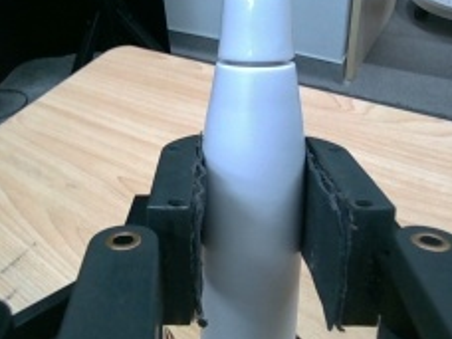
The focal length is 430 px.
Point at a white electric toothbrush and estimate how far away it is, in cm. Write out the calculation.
Position in the image: (250, 165)
Opposite edges: (203, 144), (304, 145)
Apparent span = √((304 − 203)² + (145 − 144)²) = 101 px
True span ≈ 2.1 cm
Distance from the camera = focal length × true span / apparent span = 430 × 2.1 / 101 = 8.9 cm
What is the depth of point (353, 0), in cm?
127.8
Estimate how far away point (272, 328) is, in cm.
9.7
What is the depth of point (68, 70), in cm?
166.2
